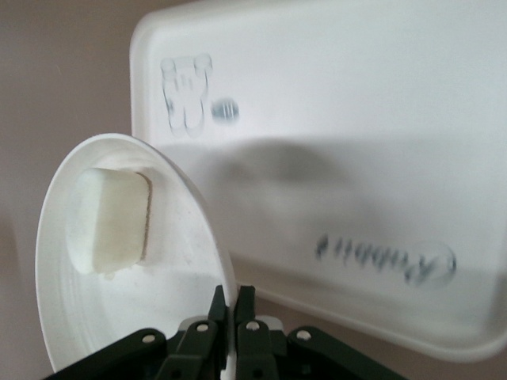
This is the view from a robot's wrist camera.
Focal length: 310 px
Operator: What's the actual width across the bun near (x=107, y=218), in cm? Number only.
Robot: 4.9
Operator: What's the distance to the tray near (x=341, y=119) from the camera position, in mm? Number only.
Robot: 204
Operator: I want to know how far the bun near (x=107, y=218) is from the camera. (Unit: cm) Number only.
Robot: 18.4
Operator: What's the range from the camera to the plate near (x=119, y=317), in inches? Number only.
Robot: 8.6
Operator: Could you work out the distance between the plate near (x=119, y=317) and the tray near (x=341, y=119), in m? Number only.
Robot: 0.209
